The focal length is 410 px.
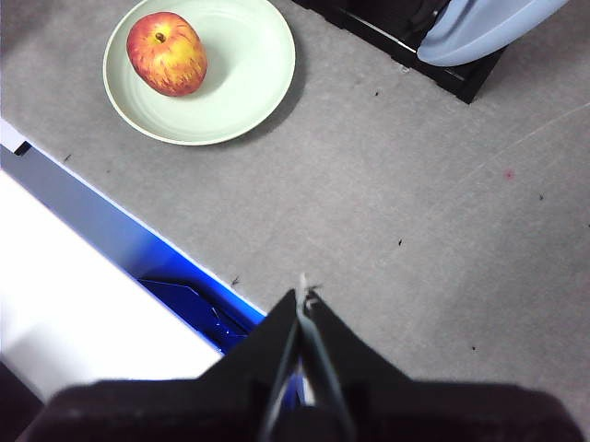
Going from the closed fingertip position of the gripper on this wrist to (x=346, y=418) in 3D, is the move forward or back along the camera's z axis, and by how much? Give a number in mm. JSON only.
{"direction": "back", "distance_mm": 63}

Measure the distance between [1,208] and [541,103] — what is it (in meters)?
0.561

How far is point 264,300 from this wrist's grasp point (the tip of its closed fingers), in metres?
0.262

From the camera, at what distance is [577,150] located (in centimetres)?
42.9

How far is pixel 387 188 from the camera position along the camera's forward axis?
1.375 ft

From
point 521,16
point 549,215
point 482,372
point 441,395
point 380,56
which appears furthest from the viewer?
point 380,56

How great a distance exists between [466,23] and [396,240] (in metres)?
0.241

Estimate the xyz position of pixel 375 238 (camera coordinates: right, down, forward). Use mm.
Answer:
(71, 18, 405)

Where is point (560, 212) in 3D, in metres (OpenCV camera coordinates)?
(0.253, -0.007, 0.410)

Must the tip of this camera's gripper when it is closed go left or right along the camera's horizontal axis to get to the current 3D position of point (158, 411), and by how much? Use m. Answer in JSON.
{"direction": "left", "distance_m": 0.018}

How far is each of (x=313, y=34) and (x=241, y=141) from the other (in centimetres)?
15.3

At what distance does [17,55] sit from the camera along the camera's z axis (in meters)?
0.463

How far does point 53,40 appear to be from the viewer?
18.42 inches

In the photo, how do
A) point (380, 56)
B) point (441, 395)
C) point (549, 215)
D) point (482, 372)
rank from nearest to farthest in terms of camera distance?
point (441, 395), point (482, 372), point (549, 215), point (380, 56)

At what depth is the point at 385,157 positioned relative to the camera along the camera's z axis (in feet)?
1.406

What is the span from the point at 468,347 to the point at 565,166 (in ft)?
0.695

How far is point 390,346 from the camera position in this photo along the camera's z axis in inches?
14.83

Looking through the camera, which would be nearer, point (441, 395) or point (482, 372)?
point (441, 395)

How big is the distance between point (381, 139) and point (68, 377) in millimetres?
369

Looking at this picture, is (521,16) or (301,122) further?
(301,122)

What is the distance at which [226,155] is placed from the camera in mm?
430

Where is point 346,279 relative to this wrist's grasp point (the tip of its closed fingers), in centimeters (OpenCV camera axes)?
(4.2, 3.1, 26.0)

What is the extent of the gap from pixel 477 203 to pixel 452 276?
0.079 metres

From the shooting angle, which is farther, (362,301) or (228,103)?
(228,103)

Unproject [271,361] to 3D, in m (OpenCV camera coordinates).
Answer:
(-0.006, 0.029, 0.086)

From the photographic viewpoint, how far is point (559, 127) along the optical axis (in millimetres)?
436

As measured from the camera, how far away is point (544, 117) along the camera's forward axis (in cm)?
43.9
